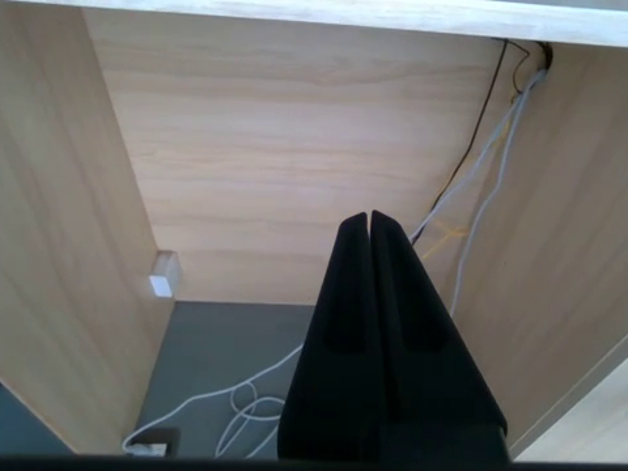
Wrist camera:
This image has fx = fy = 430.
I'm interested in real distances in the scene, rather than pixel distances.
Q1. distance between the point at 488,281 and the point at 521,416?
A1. approximately 25.3 centimeters

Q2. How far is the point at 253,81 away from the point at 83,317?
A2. approximately 49.1 centimeters

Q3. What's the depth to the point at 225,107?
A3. approximately 79.4 centimeters

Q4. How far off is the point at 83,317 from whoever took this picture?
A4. approximately 74.2 centimeters

